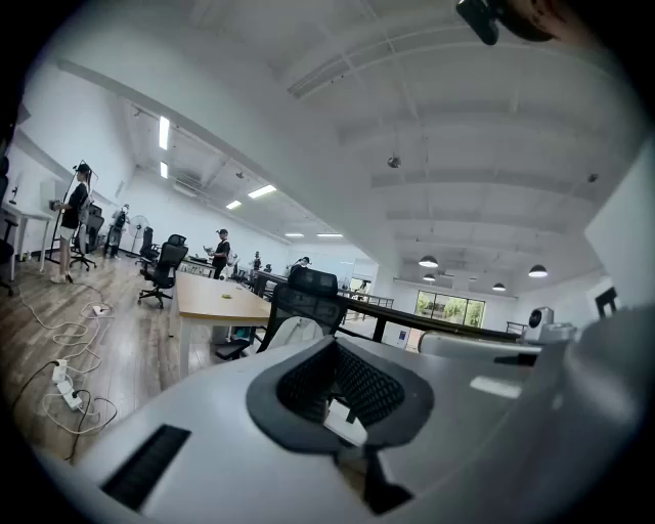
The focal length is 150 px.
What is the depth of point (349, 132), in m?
2.256
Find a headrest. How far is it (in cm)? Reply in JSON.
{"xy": [317, 282], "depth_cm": 109.6}
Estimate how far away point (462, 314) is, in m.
5.283
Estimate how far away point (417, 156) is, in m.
2.343
